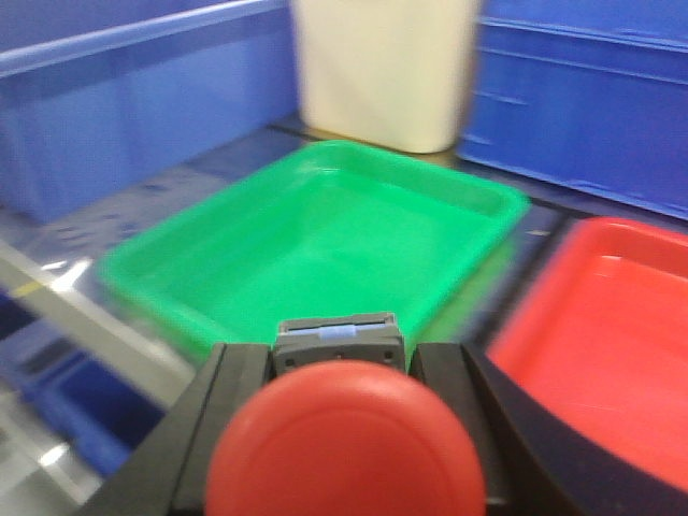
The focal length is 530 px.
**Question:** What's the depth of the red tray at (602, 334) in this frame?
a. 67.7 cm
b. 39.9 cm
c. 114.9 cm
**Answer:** b

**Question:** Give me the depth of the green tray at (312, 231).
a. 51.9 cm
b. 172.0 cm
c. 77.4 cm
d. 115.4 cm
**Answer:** a

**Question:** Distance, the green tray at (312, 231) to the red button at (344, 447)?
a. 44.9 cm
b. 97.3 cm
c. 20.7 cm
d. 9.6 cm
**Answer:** a

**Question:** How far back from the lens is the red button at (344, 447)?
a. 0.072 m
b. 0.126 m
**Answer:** a

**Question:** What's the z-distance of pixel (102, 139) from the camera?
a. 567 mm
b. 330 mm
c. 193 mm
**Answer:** a

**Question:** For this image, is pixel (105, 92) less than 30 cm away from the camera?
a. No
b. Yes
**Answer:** a

